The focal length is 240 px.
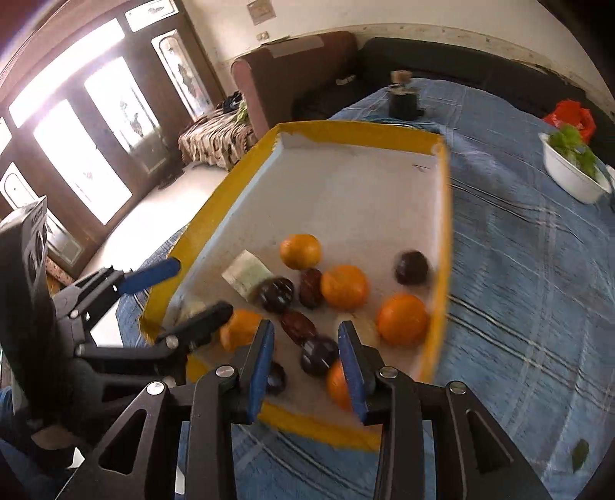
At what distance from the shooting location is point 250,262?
0.186m

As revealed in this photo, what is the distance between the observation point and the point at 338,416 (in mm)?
135

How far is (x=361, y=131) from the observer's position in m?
0.272

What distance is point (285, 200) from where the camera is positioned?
0.875 feet

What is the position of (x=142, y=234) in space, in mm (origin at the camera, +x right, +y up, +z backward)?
(-1499, 287, -1822)

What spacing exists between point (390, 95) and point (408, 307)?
0.385 meters

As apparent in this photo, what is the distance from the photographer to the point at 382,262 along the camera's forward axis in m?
0.196

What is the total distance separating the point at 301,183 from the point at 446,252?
0.190m

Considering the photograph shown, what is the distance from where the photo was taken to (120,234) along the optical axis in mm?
2032

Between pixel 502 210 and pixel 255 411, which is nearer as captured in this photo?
pixel 255 411

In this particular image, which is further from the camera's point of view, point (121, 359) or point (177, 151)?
point (177, 151)

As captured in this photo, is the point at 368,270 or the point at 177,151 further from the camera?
the point at 177,151

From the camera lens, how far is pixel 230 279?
0.184 m

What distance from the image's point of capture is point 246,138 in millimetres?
1385

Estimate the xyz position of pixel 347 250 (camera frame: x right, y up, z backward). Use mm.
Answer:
(40, 14, -211)

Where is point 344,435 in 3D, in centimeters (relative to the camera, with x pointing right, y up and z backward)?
(2.3, -9.5, -10.7)

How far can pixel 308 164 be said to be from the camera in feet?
0.968

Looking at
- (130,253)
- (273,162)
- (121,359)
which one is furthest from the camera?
(130,253)

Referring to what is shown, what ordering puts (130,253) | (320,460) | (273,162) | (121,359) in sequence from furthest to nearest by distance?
(130,253)
(273,162)
(320,460)
(121,359)

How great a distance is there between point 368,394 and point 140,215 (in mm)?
2756

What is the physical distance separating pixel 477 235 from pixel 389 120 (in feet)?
0.878

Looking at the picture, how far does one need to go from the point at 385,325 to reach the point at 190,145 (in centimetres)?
250.6

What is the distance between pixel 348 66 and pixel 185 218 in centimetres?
169.7
